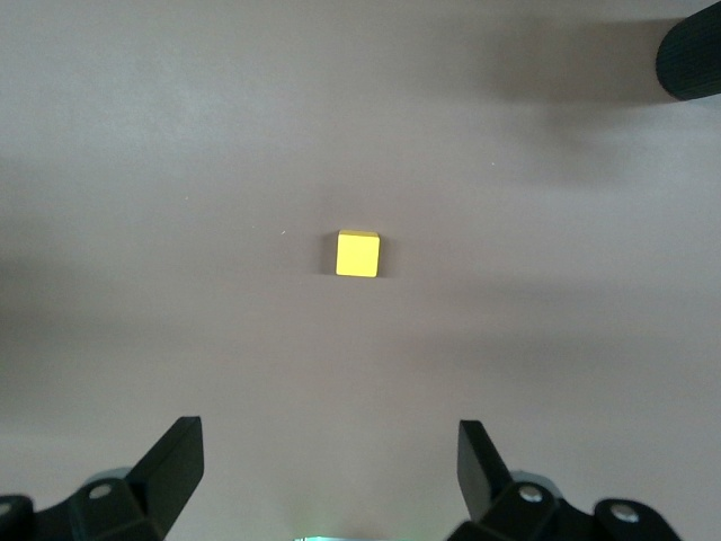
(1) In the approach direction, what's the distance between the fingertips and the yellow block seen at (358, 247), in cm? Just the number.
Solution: 37.9
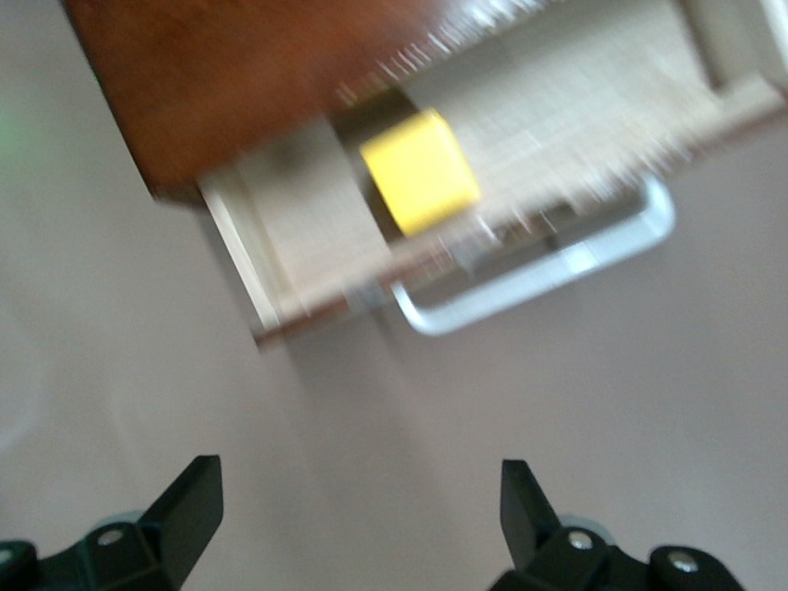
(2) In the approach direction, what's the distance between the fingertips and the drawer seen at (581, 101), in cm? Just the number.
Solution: 16.1
